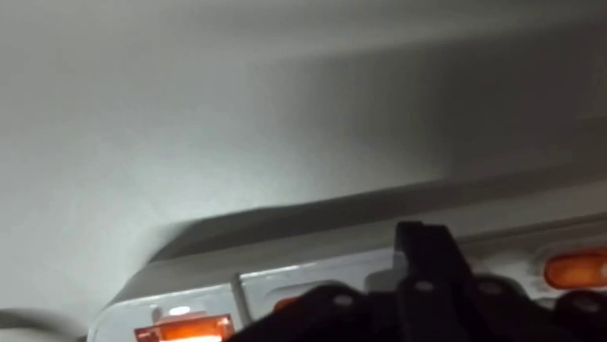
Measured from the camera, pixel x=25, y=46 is 210 mm away.
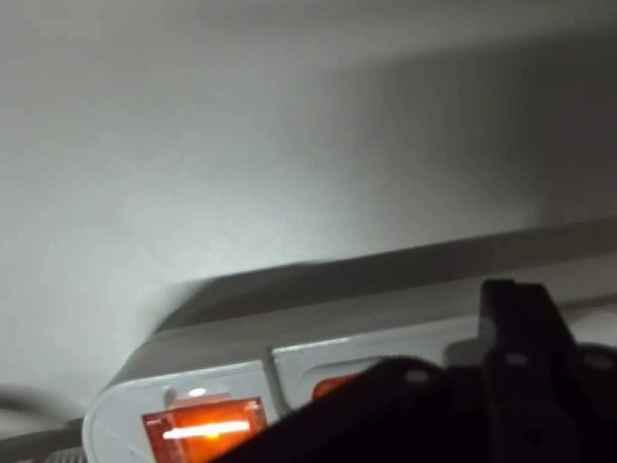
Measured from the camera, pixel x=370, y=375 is 121 mm away.
